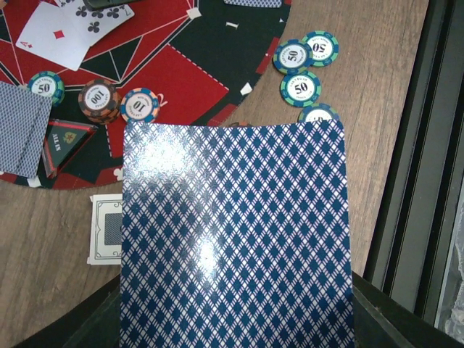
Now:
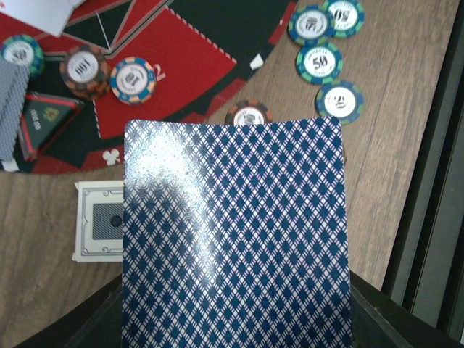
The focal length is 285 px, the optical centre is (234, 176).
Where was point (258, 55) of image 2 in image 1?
[247, 83]
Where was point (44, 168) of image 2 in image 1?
[63, 184]
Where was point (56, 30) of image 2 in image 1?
[74, 66]
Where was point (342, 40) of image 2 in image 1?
[320, 68]
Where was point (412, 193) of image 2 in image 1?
[386, 201]
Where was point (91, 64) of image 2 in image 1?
[104, 94]
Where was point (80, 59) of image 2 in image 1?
[95, 91]
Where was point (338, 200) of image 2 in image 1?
moved
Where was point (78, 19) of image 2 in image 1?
[94, 56]
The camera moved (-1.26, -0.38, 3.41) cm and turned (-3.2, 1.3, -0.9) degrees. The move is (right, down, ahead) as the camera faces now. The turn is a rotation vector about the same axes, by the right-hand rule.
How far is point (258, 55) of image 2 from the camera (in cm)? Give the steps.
Same point in image 1: (247, 83)
Lens distortion: small
Corrected for the turn = (247, 83) rotated by (3.2, -1.3, 0.9) degrees = (242, 65)
Shift in x = 242 - 258 = -16 px
Pixels from centre = 242 - 234 = 8 px
Depth = (focal length · move right - pixels from centre · move ahead) / shift = (285 · (-1.26) - 8 · 3.41) / (-16) = (-359.1 - 27.28) / (-16) = -386.38 / (-16) = 24.1 cm
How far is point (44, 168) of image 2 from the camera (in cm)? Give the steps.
Same point in image 1: (63, 184)
Lens distortion: small
Corrected for the turn = (63, 184) rotated by (3.2, -1.3, 0.9) degrees = (54, 165)
Shift in x = 54 - 44 = 10 px
Pixels from centre = 54 - 234 = -180 px
Depth = (focal length · move right - pixels from centre · move ahead) / shift = (285 · (-1.26) - (-180) · 3.41) / 10 = (-359.1 - (-613.8)) / 10 = 254.7 / 10 = 25.5 cm
